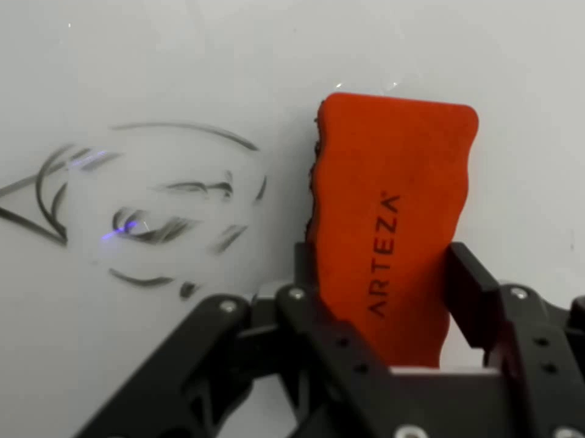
(1) Give me the range from the camera to the duster at (392,157).
Solution: 148 millimetres
(2) Give me the range from the camera to pixel (113,352).
Solution: 221 millimetres
(3) Give me the range from the camera to pixel (36,373).
Solution: 222 millimetres
(4) Give me the range from the camera to pixel (489,128).
Solution: 203 millimetres
(5) Give me the range from the camera to pixel (251,250).
Solution: 212 millimetres
